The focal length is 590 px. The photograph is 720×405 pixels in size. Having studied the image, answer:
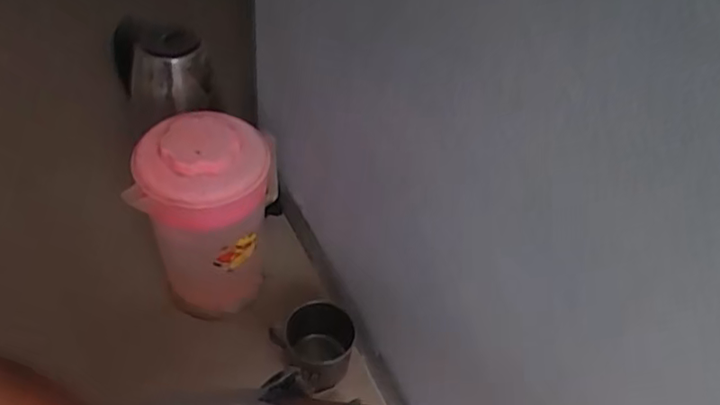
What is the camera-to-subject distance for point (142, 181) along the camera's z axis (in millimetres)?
673

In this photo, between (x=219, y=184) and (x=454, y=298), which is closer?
(x=454, y=298)

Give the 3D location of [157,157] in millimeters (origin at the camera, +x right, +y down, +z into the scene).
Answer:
(-232, -51, 684)

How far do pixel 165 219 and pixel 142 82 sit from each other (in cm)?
48.3

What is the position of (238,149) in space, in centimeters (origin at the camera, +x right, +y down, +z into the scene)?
(-14.4, -6.2, 70.4)

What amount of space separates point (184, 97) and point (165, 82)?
41 mm

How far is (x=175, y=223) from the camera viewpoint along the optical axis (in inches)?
26.80

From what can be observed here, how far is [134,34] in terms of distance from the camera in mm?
1056

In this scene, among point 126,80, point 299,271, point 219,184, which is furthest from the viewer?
point 126,80

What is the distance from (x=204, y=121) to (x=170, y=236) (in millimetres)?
144

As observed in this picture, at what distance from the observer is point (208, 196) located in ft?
2.18

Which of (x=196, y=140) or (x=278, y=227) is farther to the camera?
(x=278, y=227)

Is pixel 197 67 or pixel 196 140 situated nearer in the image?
pixel 196 140

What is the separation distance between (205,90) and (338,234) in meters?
0.40

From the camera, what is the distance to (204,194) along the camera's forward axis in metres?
0.67

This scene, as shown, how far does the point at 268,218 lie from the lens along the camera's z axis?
2.953 feet

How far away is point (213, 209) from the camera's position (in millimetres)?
663

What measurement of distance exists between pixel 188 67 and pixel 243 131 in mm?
305

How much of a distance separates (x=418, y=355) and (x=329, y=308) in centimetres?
15.0

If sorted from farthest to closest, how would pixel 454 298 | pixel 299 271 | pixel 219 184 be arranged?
pixel 299 271 > pixel 219 184 > pixel 454 298

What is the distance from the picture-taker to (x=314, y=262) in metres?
0.91

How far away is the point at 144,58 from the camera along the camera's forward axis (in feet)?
3.34

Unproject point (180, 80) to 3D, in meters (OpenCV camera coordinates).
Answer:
(-0.302, -0.205, 1.001)
